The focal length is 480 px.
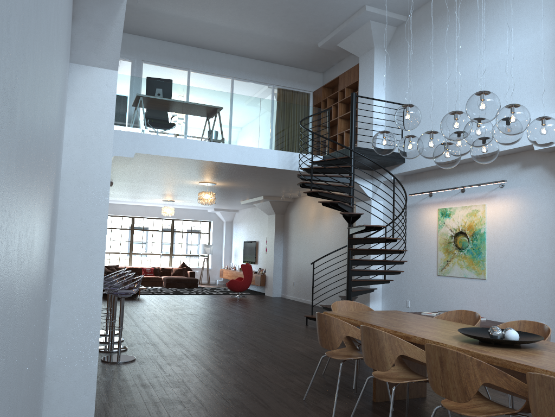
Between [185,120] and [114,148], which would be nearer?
[114,148]

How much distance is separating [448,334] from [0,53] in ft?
13.1

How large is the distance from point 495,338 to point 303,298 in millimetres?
10055

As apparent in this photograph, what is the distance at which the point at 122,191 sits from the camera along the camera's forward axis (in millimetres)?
14337

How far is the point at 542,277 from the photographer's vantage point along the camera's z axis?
265 inches

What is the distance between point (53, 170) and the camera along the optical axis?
2.00m

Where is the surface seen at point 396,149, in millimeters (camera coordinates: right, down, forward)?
(2481, -1237, 10022)

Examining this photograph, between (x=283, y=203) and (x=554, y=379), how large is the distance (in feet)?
41.2

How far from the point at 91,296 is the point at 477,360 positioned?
2.38 metres

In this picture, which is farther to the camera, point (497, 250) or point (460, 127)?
point (497, 250)

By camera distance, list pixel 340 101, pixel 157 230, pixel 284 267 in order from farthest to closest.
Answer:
pixel 157 230 > pixel 284 267 > pixel 340 101

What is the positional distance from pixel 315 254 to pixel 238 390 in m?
8.37

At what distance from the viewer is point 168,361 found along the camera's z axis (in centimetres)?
585

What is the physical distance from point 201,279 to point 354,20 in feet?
39.5

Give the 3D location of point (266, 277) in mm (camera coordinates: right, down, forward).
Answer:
(-353, 2196, 15277)

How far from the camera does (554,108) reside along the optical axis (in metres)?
6.76

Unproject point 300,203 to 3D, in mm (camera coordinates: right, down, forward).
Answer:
(673, -151, 14053)

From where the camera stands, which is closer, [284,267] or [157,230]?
[284,267]

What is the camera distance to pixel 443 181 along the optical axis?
8.69 metres

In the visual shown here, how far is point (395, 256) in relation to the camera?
9.79 metres

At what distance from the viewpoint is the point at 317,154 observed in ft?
32.2

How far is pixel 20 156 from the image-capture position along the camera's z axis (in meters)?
0.76

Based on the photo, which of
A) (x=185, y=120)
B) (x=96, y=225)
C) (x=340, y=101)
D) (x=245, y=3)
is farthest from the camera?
(x=340, y=101)
